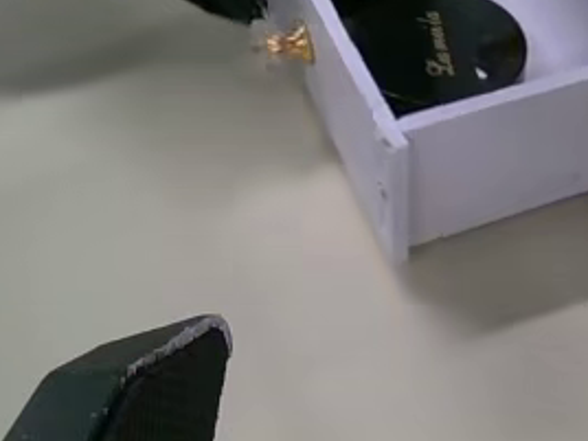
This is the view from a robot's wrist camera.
Operator: Estimate the distance from the camera to the surface at (406, 323). In centimetres, please. Digits only.
Robot: 24.0
Operator: Tell me how far into the scene the gold knob at (286, 44) sits, measured from the camera. In centimetres, please. Digits only.
Robot: 27.9
Operator: Quick one: depth of the surface at (575, 73) (centimetres)? Digits only.
Robot: 22.3
Operator: Compared with the surface at (91, 398), is the surface at (553, 341) closer to the camera?
Robot: No.
Operator: Camera distance of the surface at (435, 336) (centimetres)? Digits only.
Robot: 23.7
Operator: How far is it from the surface at (468, 389) over to the gold knob at (286, 44) (centimetres)? Digits only.
Robot: 12.3
Operator: In this picture, how far from the camera is the surface at (468, 389) (centimetres)? Digits only.
Robot: 22.5
